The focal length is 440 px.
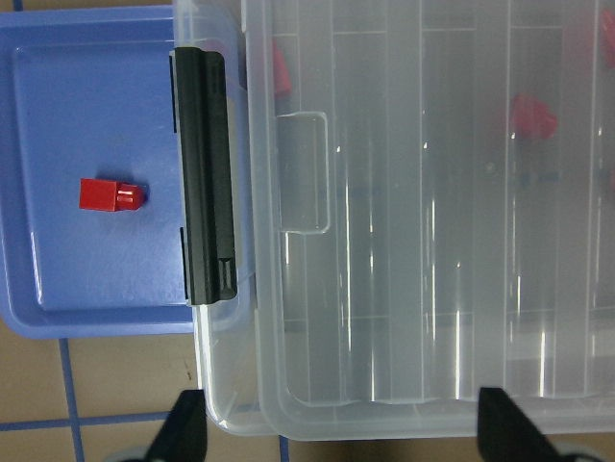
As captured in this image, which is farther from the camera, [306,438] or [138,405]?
[138,405]

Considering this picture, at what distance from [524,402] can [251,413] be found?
0.207m

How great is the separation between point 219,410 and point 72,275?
0.267 m

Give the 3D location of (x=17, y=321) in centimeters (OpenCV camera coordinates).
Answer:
(-31.2, 9.7, 47.0)

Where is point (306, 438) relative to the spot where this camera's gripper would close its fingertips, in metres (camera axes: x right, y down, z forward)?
(-0.016, 0.091, 0.160)

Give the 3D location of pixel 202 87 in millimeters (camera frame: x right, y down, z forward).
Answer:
(-76, -99, 308)

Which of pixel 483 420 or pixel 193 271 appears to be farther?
pixel 193 271

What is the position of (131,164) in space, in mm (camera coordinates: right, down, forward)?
(-194, -72, 479)

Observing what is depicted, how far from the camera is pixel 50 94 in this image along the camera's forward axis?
470 millimetres

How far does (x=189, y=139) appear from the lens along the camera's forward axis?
308 mm

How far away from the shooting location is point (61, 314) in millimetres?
488

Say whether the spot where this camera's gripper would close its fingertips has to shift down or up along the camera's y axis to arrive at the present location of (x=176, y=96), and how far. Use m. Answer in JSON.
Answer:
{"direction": "up", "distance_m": 0.152}

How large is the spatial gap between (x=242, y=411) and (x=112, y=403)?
0.804 ft

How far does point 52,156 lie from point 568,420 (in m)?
0.539

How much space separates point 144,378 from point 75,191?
8.75 inches

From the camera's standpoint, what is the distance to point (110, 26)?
0.445 metres

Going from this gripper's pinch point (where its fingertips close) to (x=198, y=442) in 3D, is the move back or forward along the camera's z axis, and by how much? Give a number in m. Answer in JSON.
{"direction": "back", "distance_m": 0.025}

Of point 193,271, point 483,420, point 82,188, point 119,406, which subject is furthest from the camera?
point 119,406

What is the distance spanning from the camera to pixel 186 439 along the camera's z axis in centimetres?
12.3

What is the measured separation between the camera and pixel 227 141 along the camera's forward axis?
319 millimetres

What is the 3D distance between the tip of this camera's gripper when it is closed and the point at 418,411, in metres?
0.204

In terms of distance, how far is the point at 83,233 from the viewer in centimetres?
48.5

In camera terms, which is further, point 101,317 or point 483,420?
point 101,317

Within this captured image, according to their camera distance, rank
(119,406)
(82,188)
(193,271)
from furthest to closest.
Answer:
(119,406) → (82,188) → (193,271)

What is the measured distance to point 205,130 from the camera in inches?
12.25

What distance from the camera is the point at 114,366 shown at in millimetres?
502

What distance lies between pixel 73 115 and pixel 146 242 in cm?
15.5
